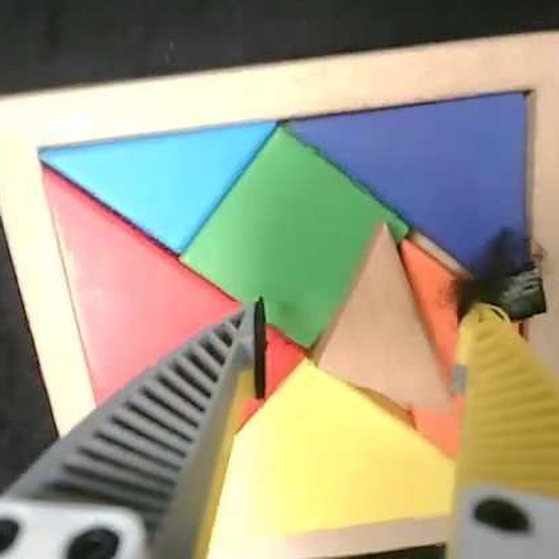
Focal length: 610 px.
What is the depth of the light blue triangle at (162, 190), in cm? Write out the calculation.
Physical size ≈ 2.3 cm
Opposite edges: (156, 135), (170, 248)
Apparent size = √((170 − 156)² + (248 − 135)²) = 114 px
Distance from the camera = focal length × physical size / apparent size = 610 × 2.3 / 114 = 12.3 cm
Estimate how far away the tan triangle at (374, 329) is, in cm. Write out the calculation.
Physical size ≈ 2.4 cm
Opposite edges: (315, 352), (418, 313)
Apparent size = √((418 − 315)² + (352 − 313)²) = 110 px
Distance from the camera = focal length × physical size / apparent size = 610 × 2.4 / 110 = 13.3 cm
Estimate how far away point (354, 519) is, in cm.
15.3
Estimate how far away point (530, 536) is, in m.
0.070
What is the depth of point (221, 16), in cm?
12.0
